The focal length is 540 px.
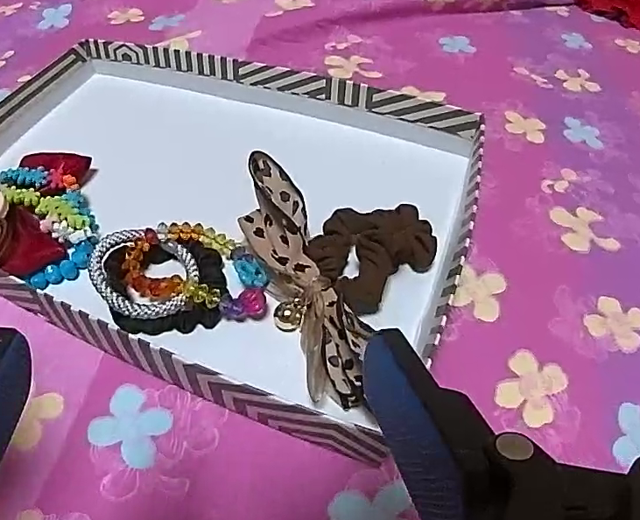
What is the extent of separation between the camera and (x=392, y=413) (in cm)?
11.1

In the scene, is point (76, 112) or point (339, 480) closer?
point (339, 480)

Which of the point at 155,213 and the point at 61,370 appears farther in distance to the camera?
the point at 155,213

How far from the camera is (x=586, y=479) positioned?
0.08 m

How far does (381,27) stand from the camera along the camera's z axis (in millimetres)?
485

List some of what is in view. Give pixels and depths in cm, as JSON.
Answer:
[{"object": "striped-rim white tray", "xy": [272, 80], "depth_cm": 36.8}, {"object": "brown scrunchie", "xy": [377, 250], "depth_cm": 26.9}, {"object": "leopard bow", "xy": [298, 242], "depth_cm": 26.6}]

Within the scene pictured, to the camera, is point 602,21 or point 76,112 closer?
point 76,112

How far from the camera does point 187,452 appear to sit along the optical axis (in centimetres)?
22.4

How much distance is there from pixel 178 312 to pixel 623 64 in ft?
1.66

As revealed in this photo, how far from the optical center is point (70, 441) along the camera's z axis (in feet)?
0.72

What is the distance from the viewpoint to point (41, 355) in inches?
9.70

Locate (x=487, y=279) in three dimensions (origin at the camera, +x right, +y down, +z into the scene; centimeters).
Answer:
(9.5, 1.3, 29.6)

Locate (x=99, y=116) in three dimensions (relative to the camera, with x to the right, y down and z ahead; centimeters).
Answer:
(-16.6, -10.9, 37.7)

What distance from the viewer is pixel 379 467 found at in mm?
225

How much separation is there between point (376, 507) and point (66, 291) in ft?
0.64

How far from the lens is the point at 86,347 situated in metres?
0.25

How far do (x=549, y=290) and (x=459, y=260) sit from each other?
0.08 meters

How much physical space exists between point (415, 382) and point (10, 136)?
0.36 m
